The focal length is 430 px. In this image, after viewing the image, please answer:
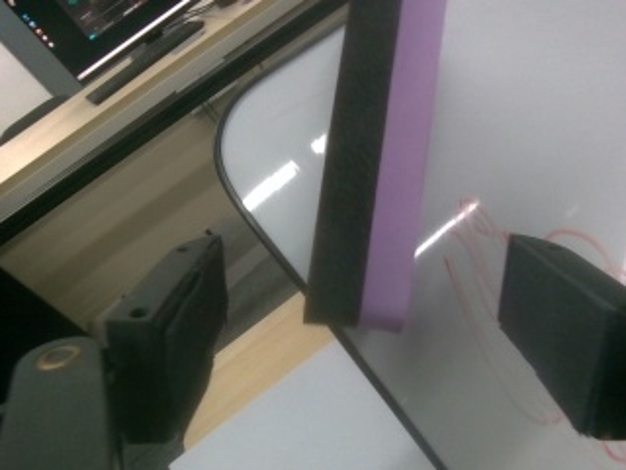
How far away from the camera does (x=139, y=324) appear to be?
0.216ft

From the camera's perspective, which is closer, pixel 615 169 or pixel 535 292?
pixel 535 292

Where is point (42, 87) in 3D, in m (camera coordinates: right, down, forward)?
(-2.158, -1.179, 3.411)

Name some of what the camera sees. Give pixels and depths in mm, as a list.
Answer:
- monitor [102, 20]: 1306 mm
- eraser [378, 155]: 114 mm

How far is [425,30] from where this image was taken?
4.49 inches

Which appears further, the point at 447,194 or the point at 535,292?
the point at 447,194

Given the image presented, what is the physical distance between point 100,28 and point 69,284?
799 mm

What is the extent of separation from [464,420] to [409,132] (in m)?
0.116

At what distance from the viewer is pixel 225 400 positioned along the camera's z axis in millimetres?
405

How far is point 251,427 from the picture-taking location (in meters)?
0.358

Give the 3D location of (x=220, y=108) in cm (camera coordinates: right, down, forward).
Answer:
(-27.4, -37.3, 125.8)

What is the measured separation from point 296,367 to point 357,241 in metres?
0.302

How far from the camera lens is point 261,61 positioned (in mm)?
967

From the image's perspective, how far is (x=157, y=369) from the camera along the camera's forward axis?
6.7 cm

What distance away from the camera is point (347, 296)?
11.4cm

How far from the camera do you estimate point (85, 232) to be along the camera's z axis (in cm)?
128.0

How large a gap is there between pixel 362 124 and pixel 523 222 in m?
0.092
